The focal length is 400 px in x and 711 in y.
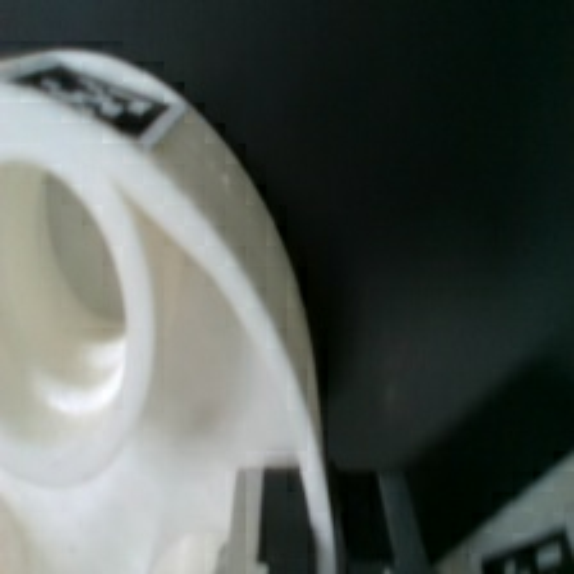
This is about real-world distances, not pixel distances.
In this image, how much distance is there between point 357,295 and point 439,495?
0.040 meters

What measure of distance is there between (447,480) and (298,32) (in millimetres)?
73

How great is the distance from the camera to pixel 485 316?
0.097m

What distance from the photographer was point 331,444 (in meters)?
0.102

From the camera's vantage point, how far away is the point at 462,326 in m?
0.097

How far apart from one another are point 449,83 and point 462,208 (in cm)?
1.6

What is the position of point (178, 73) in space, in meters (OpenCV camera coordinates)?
(-0.023, -0.024, 0.083)

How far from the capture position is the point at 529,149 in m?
0.089

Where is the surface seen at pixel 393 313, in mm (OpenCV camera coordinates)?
(24, 4, 96)

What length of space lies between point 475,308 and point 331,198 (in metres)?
0.038

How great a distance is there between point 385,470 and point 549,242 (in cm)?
4.9

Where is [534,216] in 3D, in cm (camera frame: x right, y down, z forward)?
(5.5, -0.8, 9.2)

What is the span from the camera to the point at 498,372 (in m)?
0.100

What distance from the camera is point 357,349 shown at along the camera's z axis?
97 mm

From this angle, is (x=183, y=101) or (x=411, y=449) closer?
(x=183, y=101)

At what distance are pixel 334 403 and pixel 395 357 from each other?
16mm

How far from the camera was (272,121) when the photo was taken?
0.086 meters

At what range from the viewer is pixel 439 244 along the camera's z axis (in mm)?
92

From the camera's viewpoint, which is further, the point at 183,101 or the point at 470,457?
the point at 470,457

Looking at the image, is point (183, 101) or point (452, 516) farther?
point (452, 516)

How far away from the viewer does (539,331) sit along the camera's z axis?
0.098 metres
